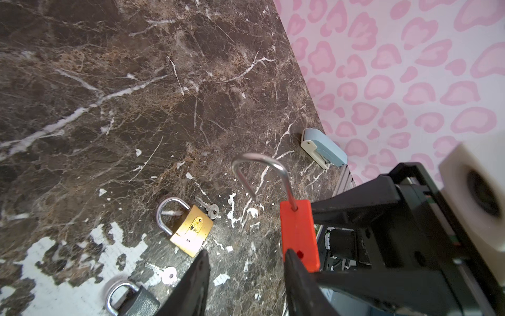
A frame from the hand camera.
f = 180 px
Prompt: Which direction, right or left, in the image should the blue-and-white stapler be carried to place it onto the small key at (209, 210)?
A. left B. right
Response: A

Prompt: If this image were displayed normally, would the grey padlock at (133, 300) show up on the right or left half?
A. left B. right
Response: A

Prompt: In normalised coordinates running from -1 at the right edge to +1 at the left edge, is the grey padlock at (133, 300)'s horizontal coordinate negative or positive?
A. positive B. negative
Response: A

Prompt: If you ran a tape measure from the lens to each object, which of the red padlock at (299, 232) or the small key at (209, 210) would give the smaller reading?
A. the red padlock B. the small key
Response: A

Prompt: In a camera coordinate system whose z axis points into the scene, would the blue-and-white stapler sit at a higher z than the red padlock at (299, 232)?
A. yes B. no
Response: A

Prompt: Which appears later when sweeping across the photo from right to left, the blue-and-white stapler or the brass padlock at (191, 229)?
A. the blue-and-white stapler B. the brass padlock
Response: B

